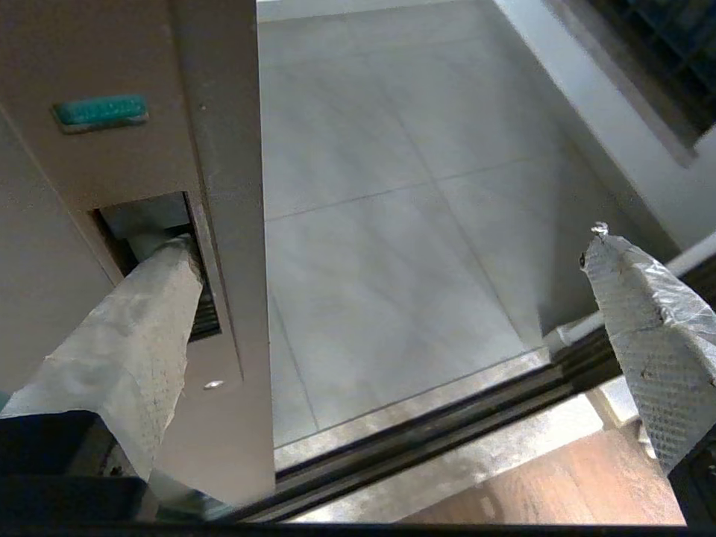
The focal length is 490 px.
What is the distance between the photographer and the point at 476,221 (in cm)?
153.7

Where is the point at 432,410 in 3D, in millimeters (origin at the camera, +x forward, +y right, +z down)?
(1214, 184, 355)

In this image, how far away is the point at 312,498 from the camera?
1.078m

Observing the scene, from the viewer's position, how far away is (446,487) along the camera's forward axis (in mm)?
1097

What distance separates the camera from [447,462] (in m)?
1.119

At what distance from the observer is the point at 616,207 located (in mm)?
1627

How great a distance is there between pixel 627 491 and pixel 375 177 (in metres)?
1.083

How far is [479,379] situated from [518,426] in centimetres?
15.1

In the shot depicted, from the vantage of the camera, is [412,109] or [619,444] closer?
[619,444]

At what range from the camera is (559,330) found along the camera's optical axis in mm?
1231

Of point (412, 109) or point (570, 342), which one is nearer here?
point (570, 342)

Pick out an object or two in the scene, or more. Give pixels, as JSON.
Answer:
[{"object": "recessed handle", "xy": [159, 214]}]

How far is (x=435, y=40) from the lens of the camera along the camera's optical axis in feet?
6.226

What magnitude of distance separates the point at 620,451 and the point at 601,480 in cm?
9.4

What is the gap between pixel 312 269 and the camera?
4.469ft

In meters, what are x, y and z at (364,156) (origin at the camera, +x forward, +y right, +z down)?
(1.586, 0.018, -0.362)

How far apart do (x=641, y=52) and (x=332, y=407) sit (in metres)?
1.390

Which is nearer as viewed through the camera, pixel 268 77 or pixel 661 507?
pixel 661 507
